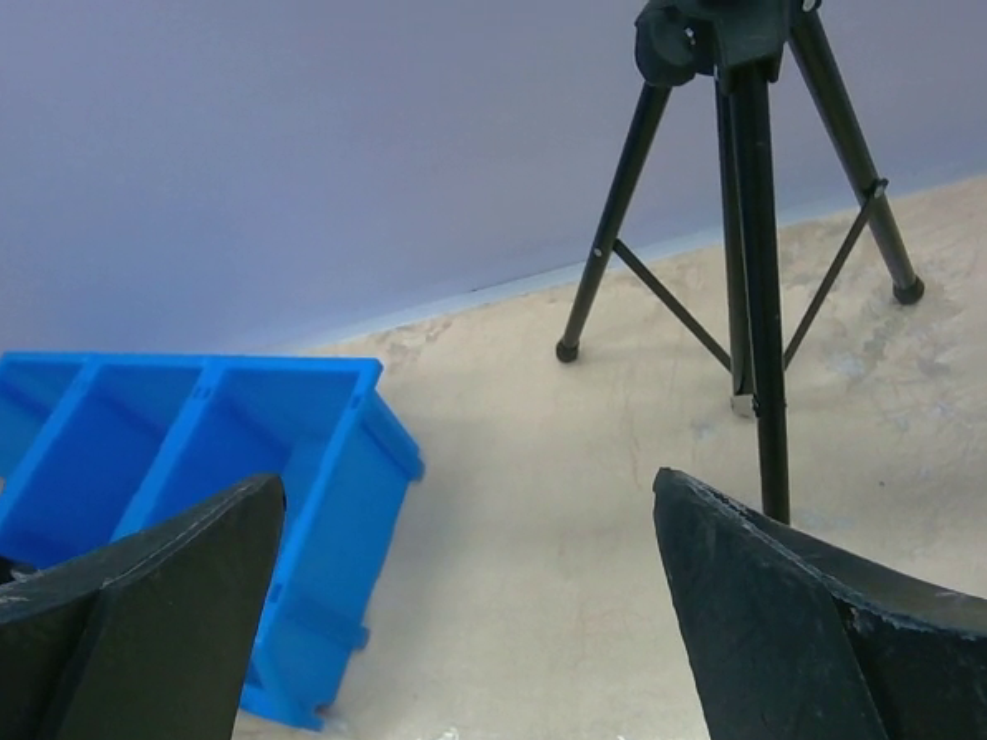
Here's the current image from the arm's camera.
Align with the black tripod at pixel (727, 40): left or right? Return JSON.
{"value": "right"}
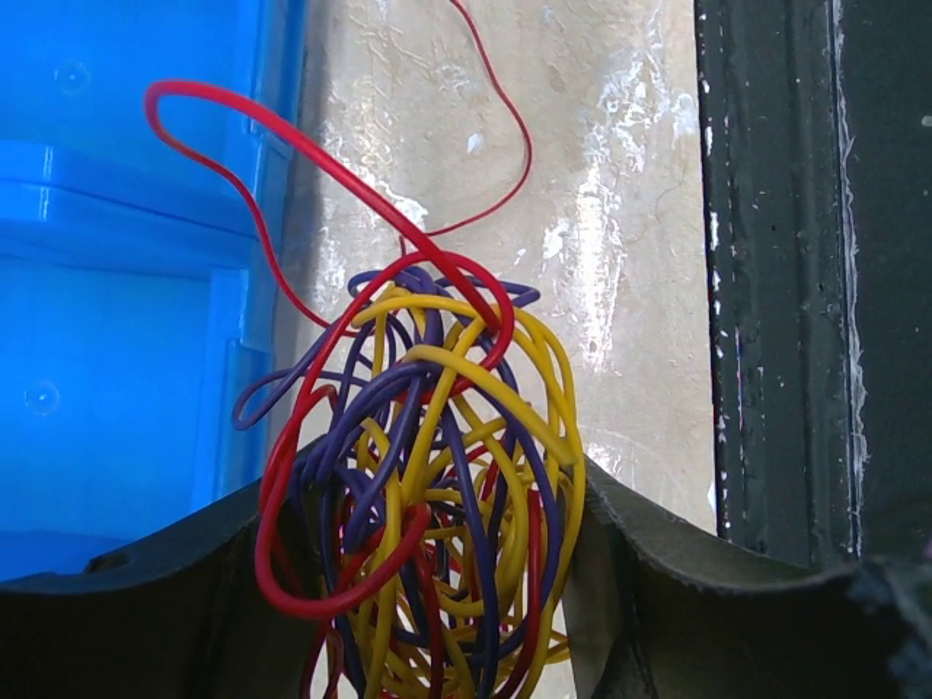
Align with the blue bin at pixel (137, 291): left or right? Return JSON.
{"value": "left"}
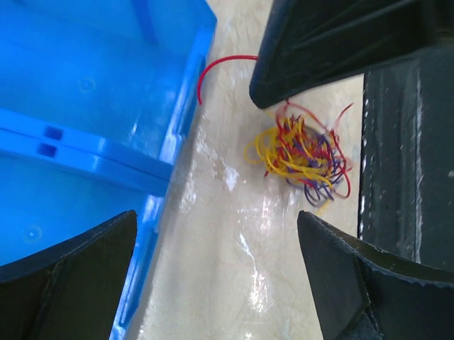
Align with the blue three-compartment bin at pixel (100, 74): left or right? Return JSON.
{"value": "left"}
